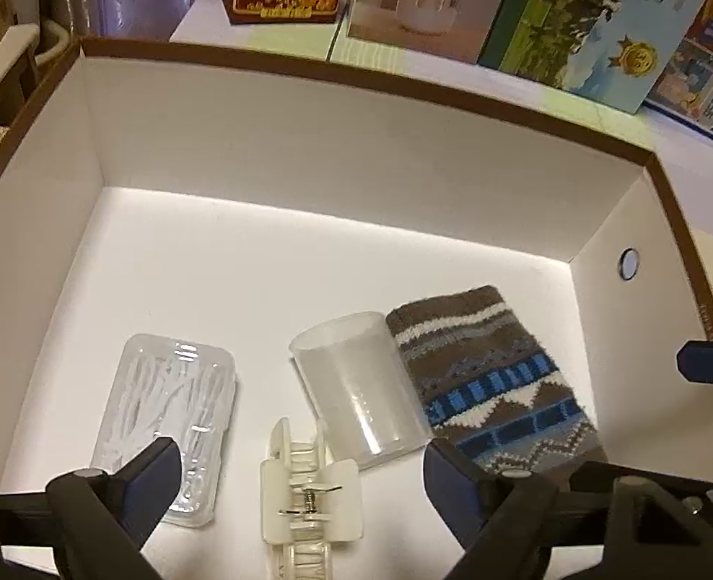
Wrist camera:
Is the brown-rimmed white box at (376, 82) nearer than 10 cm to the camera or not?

No

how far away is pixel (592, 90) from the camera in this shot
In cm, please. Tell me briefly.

The z-distance from the camera to pixel (592, 90) is 51.7 cm.

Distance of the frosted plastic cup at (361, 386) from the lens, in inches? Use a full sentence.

In this image, the depth of the frosted plastic cup at (361, 386) is roughly 10.9 in.

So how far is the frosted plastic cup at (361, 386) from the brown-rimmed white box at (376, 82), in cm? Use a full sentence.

The direct distance between the frosted plastic cup at (361, 386) and the brown-rimmed white box at (376, 82) works out to 15.7 cm.

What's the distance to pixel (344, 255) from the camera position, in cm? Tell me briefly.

The depth of pixel (344, 255) is 33.6 cm.

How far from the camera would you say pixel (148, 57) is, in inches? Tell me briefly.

Measured from the camera, pixel (148, 57) is 9.7 in away.

